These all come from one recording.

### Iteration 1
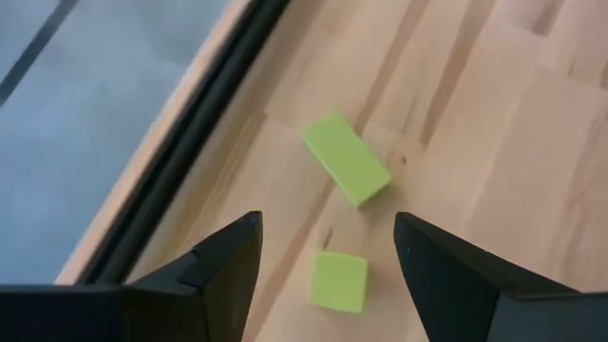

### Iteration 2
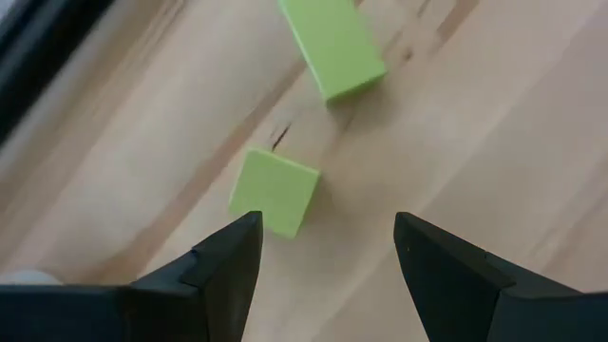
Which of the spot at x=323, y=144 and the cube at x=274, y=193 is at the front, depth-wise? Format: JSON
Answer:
{"answer": "cube at x=274, y=193"}
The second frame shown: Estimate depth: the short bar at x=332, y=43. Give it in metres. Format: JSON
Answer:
{"answer_m": 0.135}
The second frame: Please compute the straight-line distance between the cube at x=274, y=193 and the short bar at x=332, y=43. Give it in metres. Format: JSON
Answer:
{"answer_m": 0.070}
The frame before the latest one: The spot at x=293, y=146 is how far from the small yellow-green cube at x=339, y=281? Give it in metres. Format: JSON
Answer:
{"answer_m": 0.095}
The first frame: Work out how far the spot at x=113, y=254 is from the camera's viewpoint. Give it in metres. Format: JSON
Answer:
{"answer_m": 0.203}
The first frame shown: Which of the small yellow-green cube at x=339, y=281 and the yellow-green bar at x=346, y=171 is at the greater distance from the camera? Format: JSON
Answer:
{"answer": "yellow-green bar"}
